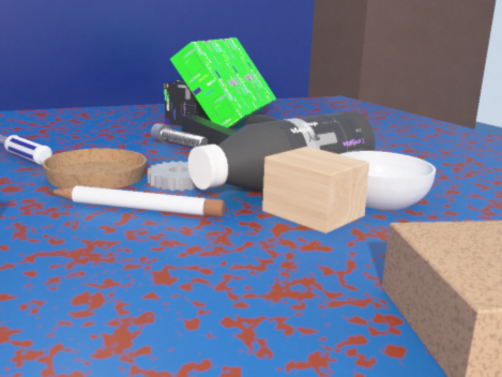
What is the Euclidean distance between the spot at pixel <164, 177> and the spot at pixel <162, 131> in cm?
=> 14.7
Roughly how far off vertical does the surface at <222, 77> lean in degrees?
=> 37
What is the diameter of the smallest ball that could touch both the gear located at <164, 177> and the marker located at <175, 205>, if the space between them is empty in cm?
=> 3.7
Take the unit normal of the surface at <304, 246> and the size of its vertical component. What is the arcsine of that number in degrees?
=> 90
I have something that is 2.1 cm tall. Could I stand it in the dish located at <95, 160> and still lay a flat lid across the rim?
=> nope
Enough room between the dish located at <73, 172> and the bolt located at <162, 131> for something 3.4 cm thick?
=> yep
